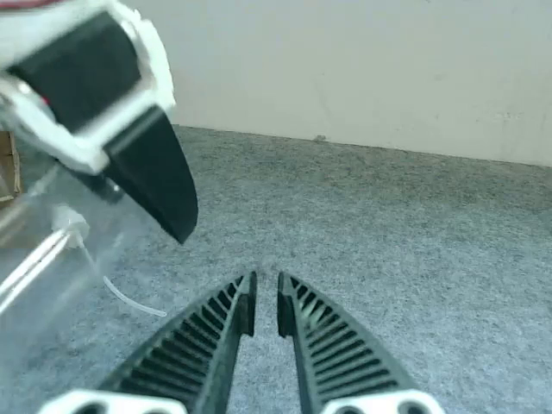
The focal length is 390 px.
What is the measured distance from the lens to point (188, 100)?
0.443 m

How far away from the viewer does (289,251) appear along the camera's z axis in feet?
0.980

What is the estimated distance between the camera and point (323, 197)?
36.0 centimetres

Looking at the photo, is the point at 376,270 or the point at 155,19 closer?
the point at 376,270

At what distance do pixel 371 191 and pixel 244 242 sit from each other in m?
0.141

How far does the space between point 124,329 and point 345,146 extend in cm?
30.3

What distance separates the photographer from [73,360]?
0.707 feet

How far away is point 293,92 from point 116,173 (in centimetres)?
33.8

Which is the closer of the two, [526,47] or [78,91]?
[78,91]

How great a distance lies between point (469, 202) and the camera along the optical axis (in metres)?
0.372

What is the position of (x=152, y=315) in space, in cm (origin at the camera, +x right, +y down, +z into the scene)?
(-8.3, 6.7, 24.3)

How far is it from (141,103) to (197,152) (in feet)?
0.991

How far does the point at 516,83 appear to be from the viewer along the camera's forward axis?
15.68 inches

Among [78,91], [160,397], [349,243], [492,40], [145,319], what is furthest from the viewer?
[492,40]

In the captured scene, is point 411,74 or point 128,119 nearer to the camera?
point 128,119

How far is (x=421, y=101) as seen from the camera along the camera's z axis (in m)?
0.419

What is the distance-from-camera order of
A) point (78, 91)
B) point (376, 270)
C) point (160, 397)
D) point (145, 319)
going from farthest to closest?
point (376, 270)
point (145, 319)
point (78, 91)
point (160, 397)

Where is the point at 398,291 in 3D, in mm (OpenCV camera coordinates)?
(79, 59, 274)

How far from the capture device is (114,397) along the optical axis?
2.75 inches

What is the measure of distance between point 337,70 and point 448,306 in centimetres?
26.0

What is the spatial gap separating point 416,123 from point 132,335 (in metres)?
0.353

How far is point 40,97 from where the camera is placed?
0.309 feet

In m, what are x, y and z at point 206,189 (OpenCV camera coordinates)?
(-0.073, -0.017, 0.357)
